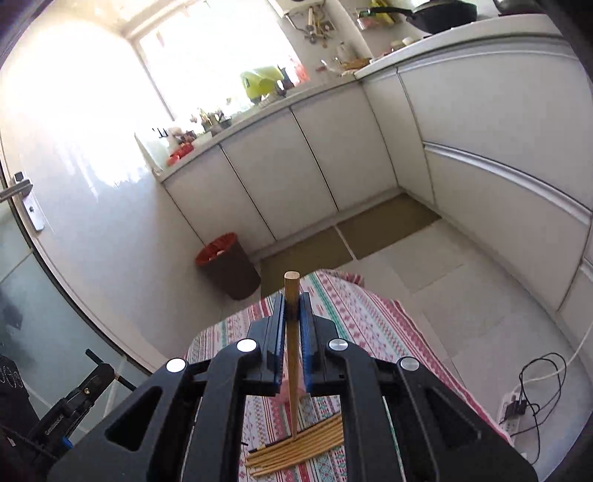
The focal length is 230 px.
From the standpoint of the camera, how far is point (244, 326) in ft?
1.960

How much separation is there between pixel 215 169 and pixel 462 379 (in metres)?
1.328

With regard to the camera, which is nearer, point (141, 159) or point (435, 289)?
point (435, 289)

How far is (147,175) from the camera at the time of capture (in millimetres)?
970

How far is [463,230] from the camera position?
779 mm

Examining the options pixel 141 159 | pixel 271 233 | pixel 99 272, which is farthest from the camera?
pixel 271 233

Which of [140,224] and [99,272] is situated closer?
[99,272]

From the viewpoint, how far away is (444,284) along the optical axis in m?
0.685

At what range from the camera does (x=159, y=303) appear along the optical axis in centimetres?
74.7

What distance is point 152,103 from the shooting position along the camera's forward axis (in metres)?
1.210

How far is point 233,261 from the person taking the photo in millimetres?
1078

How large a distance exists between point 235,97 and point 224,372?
180.5cm

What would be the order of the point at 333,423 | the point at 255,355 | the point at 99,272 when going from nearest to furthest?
the point at 255,355, the point at 333,423, the point at 99,272

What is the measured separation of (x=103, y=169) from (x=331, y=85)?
3.627 feet

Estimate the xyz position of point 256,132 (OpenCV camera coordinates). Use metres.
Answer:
(-0.194, -0.536, 1.032)

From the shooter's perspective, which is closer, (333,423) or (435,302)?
(333,423)

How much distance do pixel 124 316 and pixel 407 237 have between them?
1.186m

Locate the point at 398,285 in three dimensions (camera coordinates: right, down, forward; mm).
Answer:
(388, 168, 795)

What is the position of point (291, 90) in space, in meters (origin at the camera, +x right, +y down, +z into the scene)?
(-0.032, -1.057, 1.353)

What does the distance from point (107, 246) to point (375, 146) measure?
130.8 centimetres

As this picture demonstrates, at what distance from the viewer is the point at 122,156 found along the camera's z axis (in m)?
0.799

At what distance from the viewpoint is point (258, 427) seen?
0.335 meters

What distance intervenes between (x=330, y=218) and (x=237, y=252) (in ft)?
1.836
